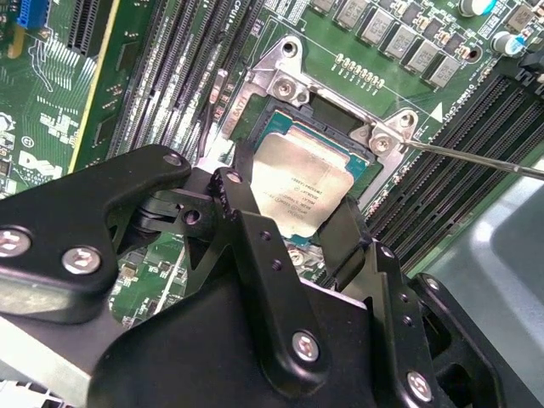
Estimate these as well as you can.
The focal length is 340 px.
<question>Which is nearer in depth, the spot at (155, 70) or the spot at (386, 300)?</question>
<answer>the spot at (386, 300)</answer>
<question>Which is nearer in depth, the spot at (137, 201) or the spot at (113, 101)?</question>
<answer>the spot at (137, 201)</answer>
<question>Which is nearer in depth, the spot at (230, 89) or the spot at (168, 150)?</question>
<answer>the spot at (168, 150)</answer>
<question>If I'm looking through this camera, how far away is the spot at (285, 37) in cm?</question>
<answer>12.5 cm</answer>
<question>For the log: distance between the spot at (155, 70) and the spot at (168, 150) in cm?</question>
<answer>4.1 cm</answer>
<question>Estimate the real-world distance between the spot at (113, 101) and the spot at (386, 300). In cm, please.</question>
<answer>11.4 cm</answer>
